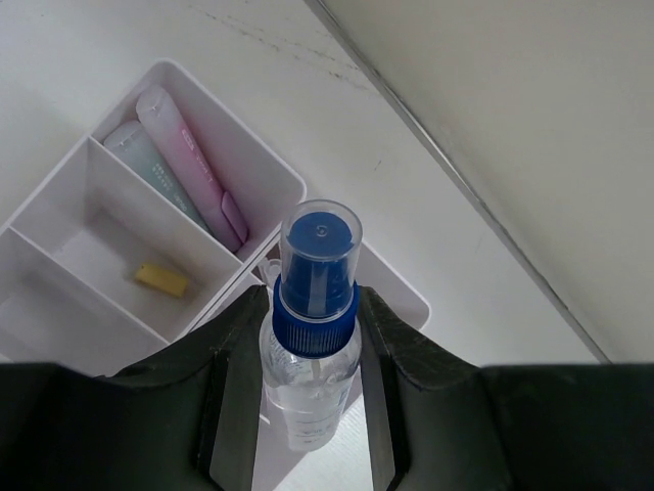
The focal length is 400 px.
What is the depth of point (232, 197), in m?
0.254
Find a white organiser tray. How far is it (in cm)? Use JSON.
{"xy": [76, 242], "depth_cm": 26.5}
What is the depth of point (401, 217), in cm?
40.0
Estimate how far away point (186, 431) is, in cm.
6.1
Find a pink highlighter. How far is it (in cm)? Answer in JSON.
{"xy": [159, 117], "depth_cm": 19.2}
